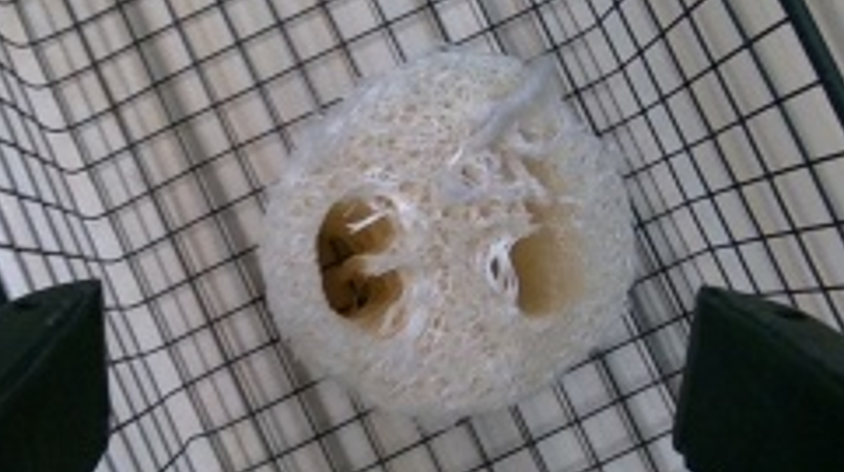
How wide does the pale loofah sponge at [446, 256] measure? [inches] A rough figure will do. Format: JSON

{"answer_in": 2}

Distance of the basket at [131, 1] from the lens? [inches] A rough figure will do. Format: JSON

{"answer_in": 8}

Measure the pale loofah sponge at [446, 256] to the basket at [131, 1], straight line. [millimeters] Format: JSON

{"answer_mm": 133}

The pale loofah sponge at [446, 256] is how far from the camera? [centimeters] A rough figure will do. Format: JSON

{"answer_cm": 13}

